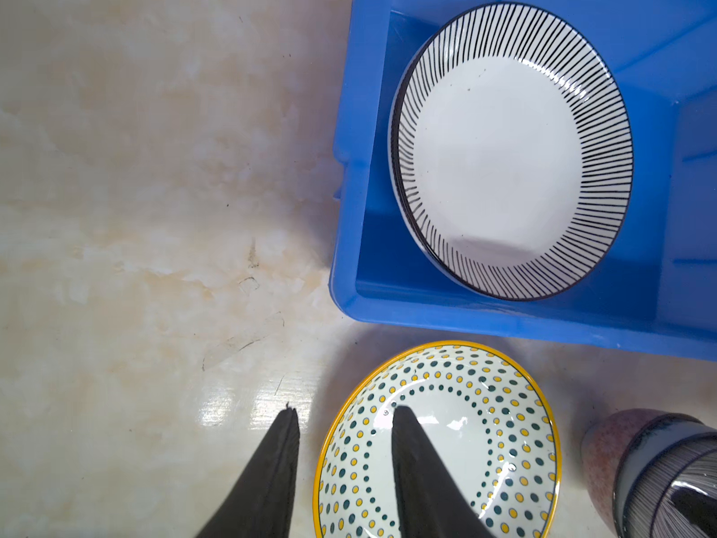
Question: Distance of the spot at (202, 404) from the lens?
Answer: 23.2 centimeters

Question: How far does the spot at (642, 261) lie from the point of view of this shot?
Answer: 32.1 centimeters

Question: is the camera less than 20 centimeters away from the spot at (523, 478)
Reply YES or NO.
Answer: NO

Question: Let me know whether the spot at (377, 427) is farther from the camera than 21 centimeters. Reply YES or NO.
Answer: YES

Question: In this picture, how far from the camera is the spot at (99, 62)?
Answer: 20.6 centimeters

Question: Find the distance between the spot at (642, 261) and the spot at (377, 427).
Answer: 30.7 centimeters

